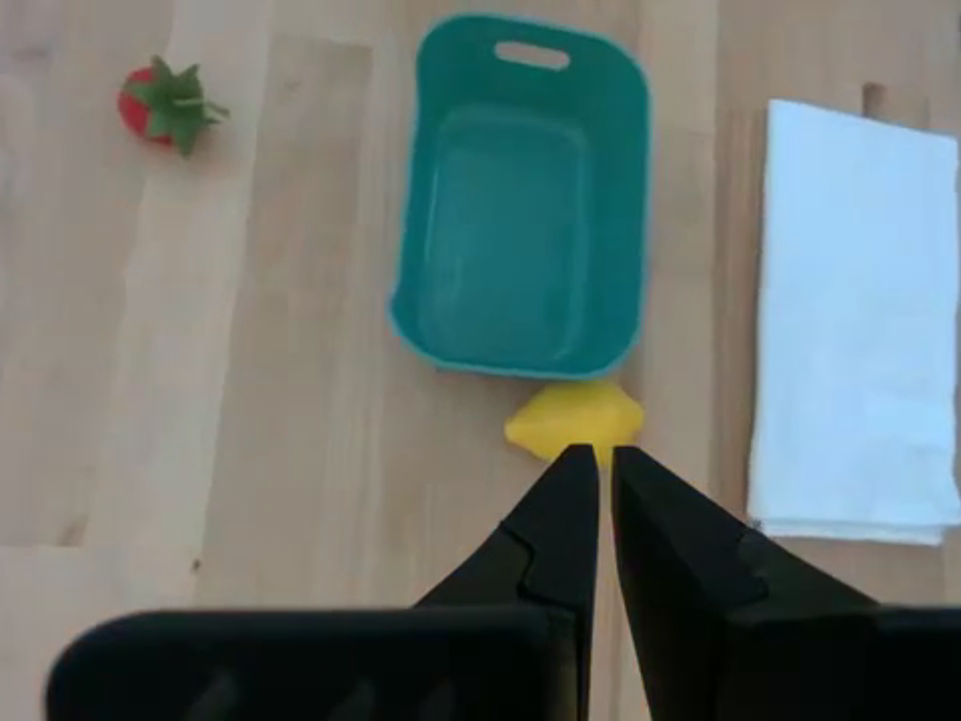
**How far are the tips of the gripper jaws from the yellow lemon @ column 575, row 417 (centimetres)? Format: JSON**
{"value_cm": 16.8}

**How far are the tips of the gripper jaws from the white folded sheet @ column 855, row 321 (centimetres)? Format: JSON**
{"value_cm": 28.5}

